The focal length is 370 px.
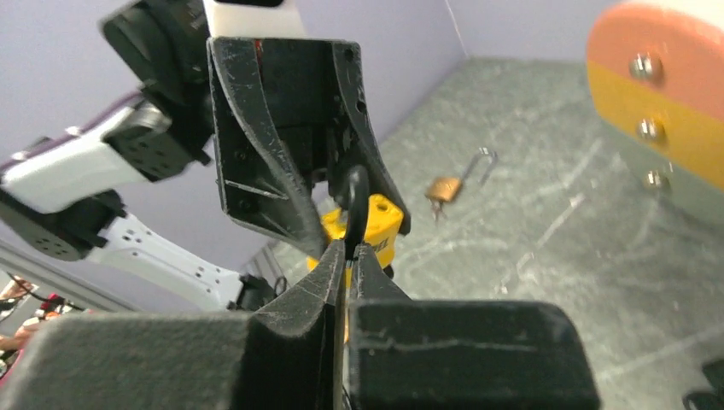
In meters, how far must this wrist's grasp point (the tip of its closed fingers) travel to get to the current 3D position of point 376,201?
0.051

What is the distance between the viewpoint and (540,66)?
2.503 feet

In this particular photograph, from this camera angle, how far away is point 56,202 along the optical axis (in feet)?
1.309

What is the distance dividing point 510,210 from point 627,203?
150 mm

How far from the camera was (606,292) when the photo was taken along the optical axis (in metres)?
0.422

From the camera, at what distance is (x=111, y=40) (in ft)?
0.820

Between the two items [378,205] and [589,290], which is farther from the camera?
[589,290]

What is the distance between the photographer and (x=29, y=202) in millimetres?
399

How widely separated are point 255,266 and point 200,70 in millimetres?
684

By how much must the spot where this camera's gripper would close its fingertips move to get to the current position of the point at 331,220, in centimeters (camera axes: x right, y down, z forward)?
(-1.2, -1.0, 3.2)

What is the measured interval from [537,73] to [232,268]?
80.6 cm

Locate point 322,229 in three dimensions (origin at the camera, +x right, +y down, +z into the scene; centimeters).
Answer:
(-2.2, 1.2, 17.7)

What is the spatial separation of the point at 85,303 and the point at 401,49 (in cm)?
87.2

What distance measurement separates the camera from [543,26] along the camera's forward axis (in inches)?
28.36

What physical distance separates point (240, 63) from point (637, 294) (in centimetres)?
45.3

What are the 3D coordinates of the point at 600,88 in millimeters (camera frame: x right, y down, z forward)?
(270, -134, 428)

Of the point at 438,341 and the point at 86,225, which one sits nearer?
the point at 438,341

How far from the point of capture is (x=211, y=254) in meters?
0.854

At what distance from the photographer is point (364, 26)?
2.722 feet

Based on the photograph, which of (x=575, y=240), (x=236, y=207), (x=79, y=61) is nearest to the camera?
(x=236, y=207)

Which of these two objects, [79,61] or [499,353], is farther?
[79,61]

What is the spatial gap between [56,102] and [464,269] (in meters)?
0.729

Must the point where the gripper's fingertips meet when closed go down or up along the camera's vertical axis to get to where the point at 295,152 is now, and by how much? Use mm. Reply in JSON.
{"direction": "up", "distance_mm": 51}

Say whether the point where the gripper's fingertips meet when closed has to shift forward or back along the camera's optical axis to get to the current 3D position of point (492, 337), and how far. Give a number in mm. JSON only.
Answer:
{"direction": "back", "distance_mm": 117}

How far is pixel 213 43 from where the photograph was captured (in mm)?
181

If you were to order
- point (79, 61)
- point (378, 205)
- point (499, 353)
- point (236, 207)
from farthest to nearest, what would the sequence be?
1. point (79, 61)
2. point (236, 207)
3. point (378, 205)
4. point (499, 353)

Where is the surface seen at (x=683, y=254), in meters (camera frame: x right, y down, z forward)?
(0.346, 0.057, 0.402)
